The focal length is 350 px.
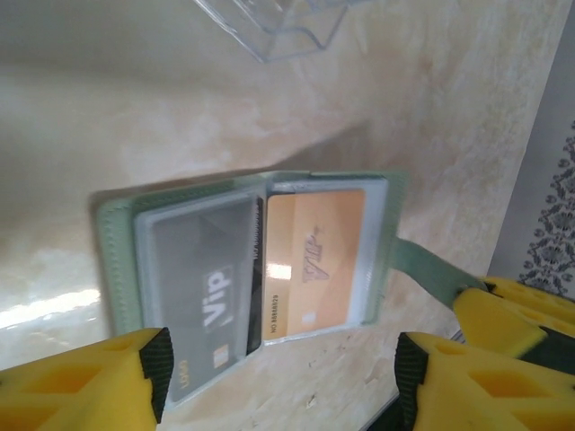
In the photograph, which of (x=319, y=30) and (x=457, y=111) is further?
(x=457, y=111)

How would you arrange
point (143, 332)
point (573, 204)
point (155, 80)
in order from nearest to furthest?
point (143, 332) < point (155, 80) < point (573, 204)

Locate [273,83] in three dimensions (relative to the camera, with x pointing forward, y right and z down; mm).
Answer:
(158, -4, -61)

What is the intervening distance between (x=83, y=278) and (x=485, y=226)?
0.516 meters

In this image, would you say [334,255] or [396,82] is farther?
[396,82]

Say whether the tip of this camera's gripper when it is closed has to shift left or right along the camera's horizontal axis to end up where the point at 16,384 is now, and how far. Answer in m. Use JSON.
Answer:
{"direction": "left", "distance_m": 0.048}

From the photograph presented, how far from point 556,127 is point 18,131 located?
691mm

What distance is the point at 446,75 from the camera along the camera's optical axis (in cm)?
27.4

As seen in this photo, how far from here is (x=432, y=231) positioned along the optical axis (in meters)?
0.353

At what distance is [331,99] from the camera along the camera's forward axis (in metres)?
0.188

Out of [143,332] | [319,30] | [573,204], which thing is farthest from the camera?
[573,204]

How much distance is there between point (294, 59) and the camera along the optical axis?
6.40 inches

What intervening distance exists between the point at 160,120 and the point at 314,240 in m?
0.096

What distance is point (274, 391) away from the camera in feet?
0.765

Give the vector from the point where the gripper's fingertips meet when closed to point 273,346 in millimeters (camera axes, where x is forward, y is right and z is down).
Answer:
(123, -6, 44)

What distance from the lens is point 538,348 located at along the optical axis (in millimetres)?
145

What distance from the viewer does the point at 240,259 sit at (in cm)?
16.5

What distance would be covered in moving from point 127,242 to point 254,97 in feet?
0.262

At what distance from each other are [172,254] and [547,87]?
2.041ft

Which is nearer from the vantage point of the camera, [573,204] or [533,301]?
[533,301]

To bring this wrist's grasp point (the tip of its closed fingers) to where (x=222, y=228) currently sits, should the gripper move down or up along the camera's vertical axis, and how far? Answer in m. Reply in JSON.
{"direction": "up", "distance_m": 0.030}

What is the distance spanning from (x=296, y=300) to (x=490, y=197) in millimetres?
394

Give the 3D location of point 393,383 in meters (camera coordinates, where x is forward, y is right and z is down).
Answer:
(0.408, 0.130, 0.192)

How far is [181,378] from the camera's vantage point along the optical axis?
0.161 m

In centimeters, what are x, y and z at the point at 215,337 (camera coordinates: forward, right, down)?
(16.8, -3.2, 5.6)

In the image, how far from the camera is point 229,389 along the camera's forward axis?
199mm

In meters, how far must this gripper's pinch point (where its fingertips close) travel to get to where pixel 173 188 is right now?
0.078
